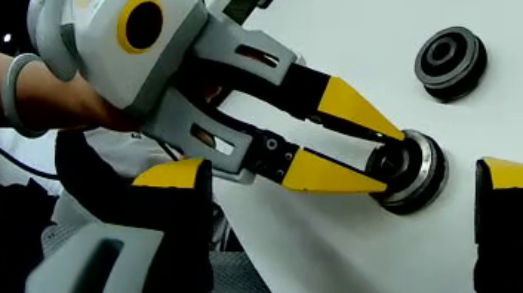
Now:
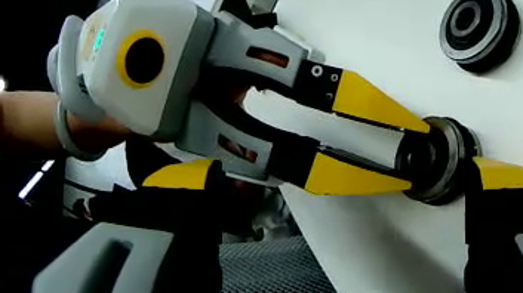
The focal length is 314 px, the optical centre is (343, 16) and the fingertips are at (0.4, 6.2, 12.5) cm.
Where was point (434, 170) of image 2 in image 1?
[405, 176]
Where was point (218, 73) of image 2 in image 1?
[200, 65]
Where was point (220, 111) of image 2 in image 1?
[196, 101]
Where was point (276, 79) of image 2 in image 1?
[262, 76]
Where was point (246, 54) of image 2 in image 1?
[235, 50]
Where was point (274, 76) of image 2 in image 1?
[261, 73]
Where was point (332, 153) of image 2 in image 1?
[312, 151]
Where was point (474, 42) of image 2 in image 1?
[446, 71]
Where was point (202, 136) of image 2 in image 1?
[173, 124]
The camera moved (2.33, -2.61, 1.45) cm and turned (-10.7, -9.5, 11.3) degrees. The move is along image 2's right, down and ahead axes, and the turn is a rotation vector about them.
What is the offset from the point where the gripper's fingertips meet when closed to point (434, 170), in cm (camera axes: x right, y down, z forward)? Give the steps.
Match in image 1: (405, 176)
Lens distortion: large, but it mostly cancels out here
Corrected for the turn = (405, 176) rotated by (10.7, 9.5, -11.3) degrees = (479, 95)
Disparity in y = 95 − 170 = -75 px
Pixels from centre = 95 − 16 = 79 px
Depth = (focal length × move down − pixels from centre × move ahead) ÷ disparity = (314 × (-2.61) − 79 × 1.45) ÷ (-75) = (-819.54 − 114.55) ÷ (-75) = -934.09 ÷ (-75) = 12.5 cm
Right of the camera ≈ 4.1 cm
Down from the camera ≈ 7.0 cm
From the fingertips = (right, down, depth) − fingertips = (4.1, 7.0, 12.5) − (0.4, 6.2, 12.5) = (3.7, 0.8, 0.0) cm
If I closed now, would that point be between the fingertips? maybe
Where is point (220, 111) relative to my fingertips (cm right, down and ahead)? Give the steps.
Match in image 1: (196, 101)
Lens distortion: large, but it mostly cancels out here
Corrected for the turn = (196, 101) rotated by (10.7, 9.5, -11.3) degrees = (271, 57)
Disparity in y = 57 − 111 = -54 px
Pixels from centre = 57 − 16 = 41 px
Depth = (focal length × move down − pixels from centre × move ahead) ÷ disparity = (314 × (-2.61) − 41 × 1.45) ÷ (-54) = (-819.54 − 59.45) ÷ (-54) = -878.99 ÷ (-54) = 16.3 cm
Right of the camera ≈ -7.0 cm
Down from the camera ≈ 5.4 cm
From the fingertips = (right, down, depth) − fingertips = (-7.0, 5.4, 16.3) − (0.4, 6.2, 12.5) = (-7.4, -0.8, 3.8) cm
If I closed now, would that point be between the fingertips? no
